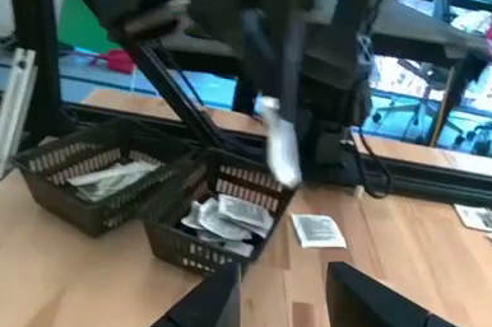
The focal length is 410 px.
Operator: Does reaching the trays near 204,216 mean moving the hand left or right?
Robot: Left.
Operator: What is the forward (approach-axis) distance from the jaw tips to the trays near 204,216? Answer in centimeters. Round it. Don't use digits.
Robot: Thirty-one centimetres.
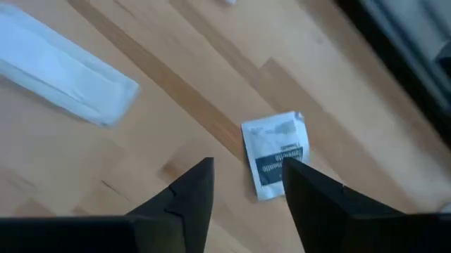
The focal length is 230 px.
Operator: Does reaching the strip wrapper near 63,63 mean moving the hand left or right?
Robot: Left.
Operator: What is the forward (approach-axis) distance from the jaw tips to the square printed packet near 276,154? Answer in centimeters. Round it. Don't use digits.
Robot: Six centimetres.
